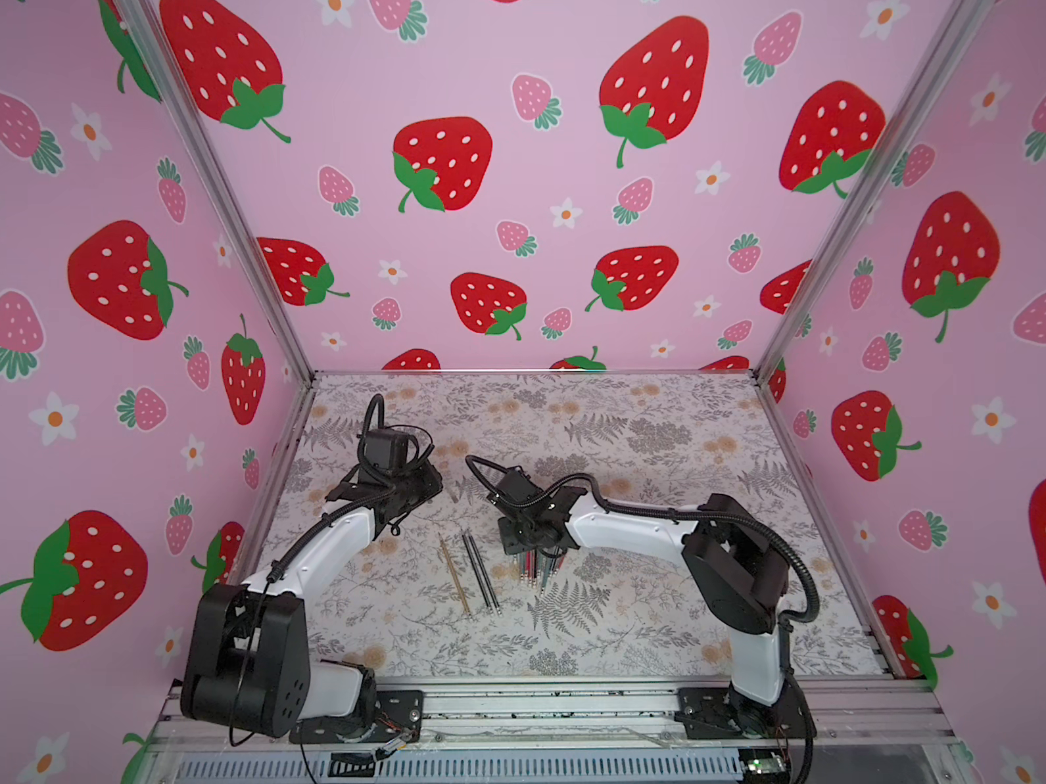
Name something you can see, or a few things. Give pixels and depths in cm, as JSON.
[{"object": "yellow pencil", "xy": [463, 599], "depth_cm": 87.4}]
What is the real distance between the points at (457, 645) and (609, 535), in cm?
39.6
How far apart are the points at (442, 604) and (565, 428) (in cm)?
47.9
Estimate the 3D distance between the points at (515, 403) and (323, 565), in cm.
72.8
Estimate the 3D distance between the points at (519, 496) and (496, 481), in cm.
31.8
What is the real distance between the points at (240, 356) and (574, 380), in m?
0.764
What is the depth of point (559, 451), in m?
1.090
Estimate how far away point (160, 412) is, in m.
0.759
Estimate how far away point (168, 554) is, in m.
0.781
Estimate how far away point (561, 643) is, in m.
0.828
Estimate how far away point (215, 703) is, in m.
0.426
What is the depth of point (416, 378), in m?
1.234
